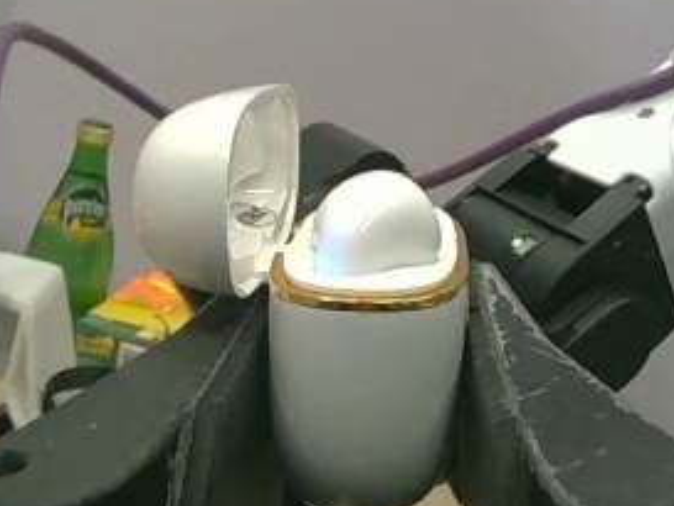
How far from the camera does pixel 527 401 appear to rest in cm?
9.2

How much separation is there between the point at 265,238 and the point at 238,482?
3.0 centimetres

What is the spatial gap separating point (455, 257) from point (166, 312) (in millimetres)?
703

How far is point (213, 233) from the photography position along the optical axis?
0.10 meters

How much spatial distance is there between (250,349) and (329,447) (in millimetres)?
14

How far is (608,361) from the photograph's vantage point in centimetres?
30.0

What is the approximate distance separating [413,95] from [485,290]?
715mm

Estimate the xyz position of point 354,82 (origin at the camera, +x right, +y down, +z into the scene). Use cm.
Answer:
(1.6, -15.2, 84.9)

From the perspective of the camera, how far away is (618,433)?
8.4cm

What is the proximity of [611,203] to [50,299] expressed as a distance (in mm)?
178

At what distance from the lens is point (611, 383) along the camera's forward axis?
0.30 m

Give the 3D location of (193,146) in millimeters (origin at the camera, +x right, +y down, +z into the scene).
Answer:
(-15, -11, 104)

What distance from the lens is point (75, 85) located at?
3.192ft

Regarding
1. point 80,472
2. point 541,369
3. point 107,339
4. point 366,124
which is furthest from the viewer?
point 366,124

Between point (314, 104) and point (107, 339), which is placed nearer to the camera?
point (107, 339)

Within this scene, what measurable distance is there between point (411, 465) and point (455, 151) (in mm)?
728

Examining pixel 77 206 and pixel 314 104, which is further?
pixel 314 104

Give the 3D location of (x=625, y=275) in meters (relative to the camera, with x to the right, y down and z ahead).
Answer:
(0.093, 0.007, 0.307)

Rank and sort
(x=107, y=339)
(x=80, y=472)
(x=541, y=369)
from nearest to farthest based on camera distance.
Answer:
1. (x=80, y=472)
2. (x=541, y=369)
3. (x=107, y=339)

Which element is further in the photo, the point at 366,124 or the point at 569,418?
the point at 366,124

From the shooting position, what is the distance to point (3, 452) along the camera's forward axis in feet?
0.27

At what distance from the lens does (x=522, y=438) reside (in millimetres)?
84

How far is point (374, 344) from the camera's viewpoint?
0.10 m
